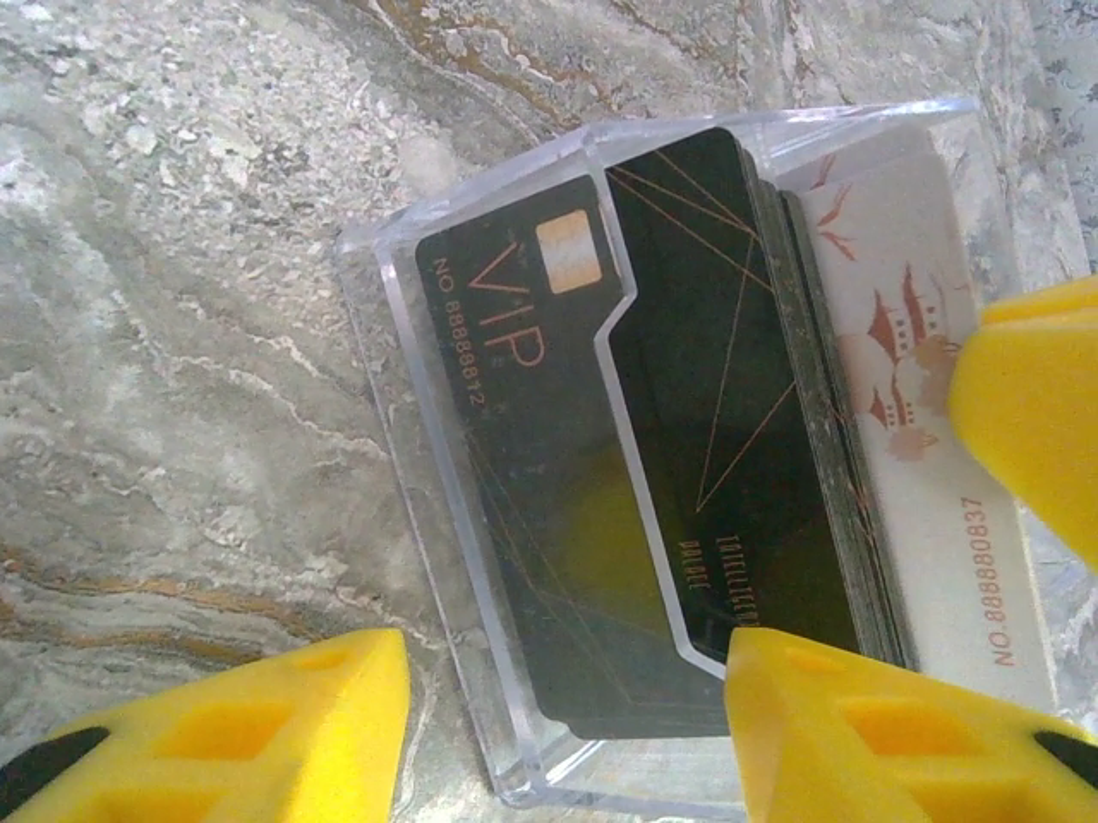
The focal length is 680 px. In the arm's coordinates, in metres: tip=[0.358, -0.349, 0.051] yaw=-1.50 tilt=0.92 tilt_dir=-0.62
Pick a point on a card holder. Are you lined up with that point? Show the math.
Card holder: at (431, 515)
Going straight down, the gripper lands at: (448, 643)
Error right in the picture ≈ -0.004 m
Error up in the picture ≈ 0.022 m
Picture right, in the arm's axes = (cos(yaw), sin(yaw)) = (cos(-1.50), sin(-1.50)) = (0.071, -0.997)
Picture up, in the arm's axes = (-sin(yaw), cos(yaw)) = (0.997, 0.071)
Move = error right × picture right + error up × picture up = -0.004 × (0.071, -0.997) + 0.022 × (0.997, 0.071) = (0.022, 0.006) m
Target = tip + move = (0.358, -0.349) + (0.022, 0.006) = (0.380, -0.343) m
Length of the move = √(0.022² + 0.006²) = 0.023 m
Lined up (within 0.02 m)? 0.023 ≥ 0.02, so no
